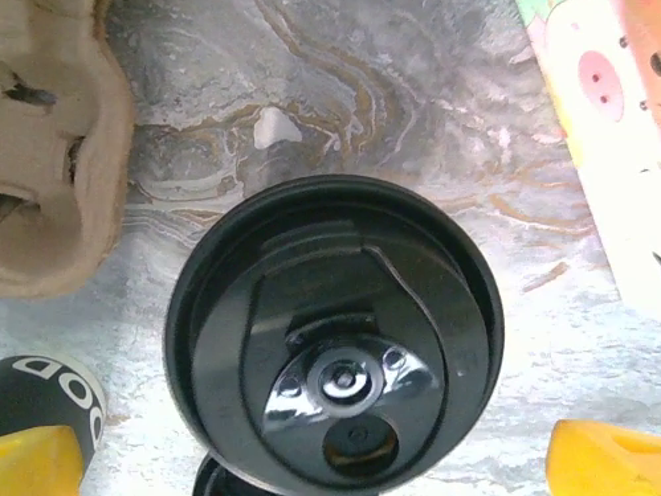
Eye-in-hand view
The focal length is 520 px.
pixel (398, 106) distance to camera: 24 centimeters.
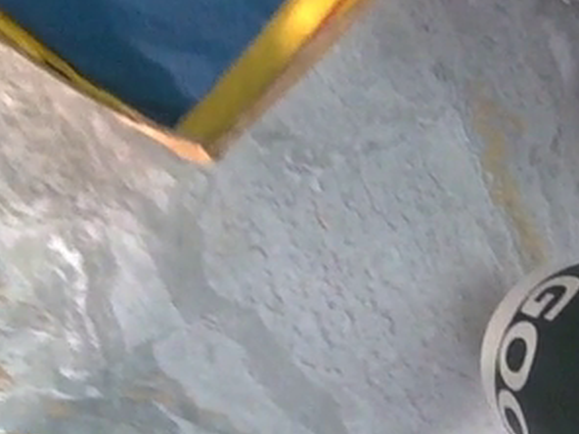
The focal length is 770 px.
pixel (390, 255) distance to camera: 26 centimeters.
